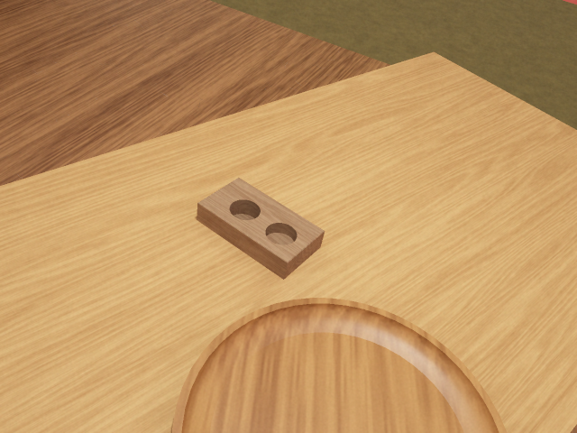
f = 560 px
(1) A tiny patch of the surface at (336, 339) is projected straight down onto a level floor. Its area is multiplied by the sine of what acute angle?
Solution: 90 deg
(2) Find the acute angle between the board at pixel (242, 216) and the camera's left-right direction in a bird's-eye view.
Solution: 37 deg
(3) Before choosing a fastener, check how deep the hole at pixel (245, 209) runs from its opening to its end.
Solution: 14 mm
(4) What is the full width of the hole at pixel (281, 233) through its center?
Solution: 22 mm
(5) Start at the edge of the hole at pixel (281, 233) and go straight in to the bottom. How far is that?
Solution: 9 mm
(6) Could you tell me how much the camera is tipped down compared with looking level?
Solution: 41 deg
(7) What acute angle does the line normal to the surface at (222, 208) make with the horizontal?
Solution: 90 deg
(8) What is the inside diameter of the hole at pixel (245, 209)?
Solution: 22 mm
